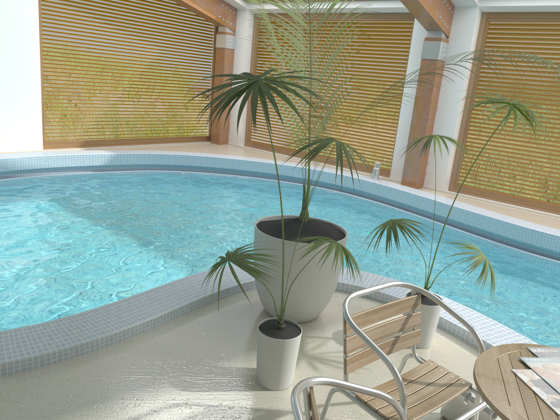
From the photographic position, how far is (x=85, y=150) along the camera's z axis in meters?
8.67

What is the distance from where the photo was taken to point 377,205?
8218 mm

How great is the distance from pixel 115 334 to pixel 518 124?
294 inches

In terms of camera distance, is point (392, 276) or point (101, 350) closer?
point (101, 350)

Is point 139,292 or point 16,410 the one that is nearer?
point 16,410

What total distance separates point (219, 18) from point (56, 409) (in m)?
9.71

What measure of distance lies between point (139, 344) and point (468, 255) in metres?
4.48

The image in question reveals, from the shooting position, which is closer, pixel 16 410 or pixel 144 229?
pixel 16 410

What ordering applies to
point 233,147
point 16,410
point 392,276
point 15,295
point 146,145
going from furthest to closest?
point 233,147 > point 146,145 > point 392,276 > point 15,295 > point 16,410

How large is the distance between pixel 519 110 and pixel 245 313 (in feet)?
7.37

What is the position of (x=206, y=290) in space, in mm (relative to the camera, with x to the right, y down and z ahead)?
(-548, 601, 3613)

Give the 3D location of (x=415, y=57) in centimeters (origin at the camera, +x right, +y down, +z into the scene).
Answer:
(238, -267, 850)

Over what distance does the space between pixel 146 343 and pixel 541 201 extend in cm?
725

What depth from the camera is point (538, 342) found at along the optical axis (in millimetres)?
4038

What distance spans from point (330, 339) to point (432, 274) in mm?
2464

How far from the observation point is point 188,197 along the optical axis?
755 centimetres

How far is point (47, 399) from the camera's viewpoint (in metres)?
2.42

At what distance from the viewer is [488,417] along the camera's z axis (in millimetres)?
2325

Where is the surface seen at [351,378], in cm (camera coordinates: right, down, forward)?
(42, 99, 284)

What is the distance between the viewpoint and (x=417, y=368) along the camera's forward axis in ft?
7.74

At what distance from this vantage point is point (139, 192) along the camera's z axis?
7543 mm

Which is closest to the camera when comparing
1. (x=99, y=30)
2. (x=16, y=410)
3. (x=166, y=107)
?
(x=16, y=410)

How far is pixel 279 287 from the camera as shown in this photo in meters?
3.26
